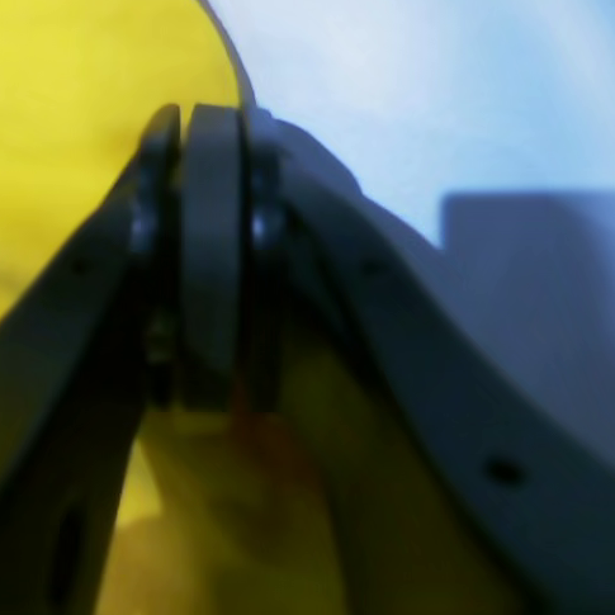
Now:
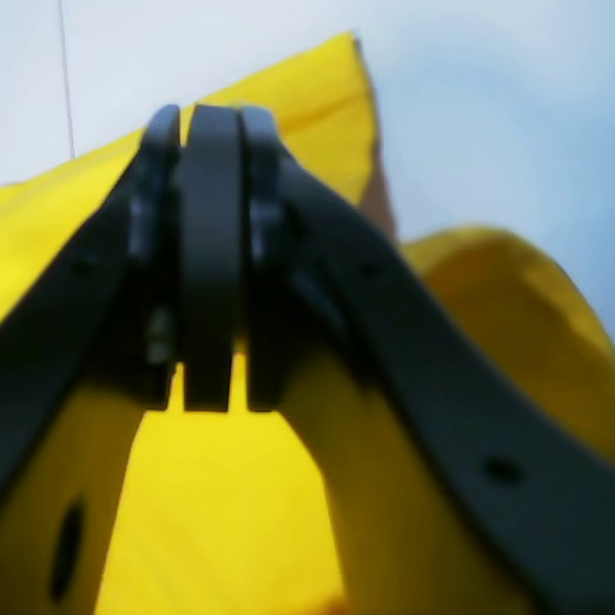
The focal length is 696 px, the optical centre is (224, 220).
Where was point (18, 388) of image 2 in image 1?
on the gripper
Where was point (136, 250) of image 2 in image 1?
on the gripper
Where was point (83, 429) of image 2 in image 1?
on the gripper
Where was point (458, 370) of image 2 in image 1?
on the gripper
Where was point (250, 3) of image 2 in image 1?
hidden
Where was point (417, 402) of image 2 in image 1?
on the gripper
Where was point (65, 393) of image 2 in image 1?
on the gripper
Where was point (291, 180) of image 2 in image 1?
on the gripper
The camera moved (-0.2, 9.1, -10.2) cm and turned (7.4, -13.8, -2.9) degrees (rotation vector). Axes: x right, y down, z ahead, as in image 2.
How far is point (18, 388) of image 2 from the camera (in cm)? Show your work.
Match in image 1: it moves with the camera, so can't triangulate
Depth by eye ~ 6.6 cm
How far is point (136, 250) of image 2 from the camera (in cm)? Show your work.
Match in image 1: it moves with the camera, so can't triangulate
Depth by eye ~ 8.7 cm
